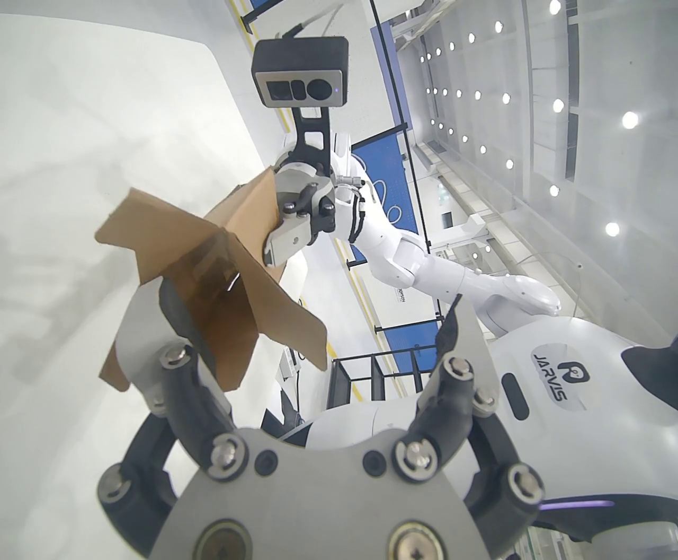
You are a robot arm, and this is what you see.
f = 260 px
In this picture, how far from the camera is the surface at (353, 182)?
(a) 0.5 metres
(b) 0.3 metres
b
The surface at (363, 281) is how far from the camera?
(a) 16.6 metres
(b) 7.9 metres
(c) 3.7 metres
c
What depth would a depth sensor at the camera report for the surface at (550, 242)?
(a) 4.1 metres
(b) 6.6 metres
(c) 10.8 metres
a
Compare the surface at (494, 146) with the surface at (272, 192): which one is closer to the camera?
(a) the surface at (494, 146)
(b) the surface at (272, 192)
b
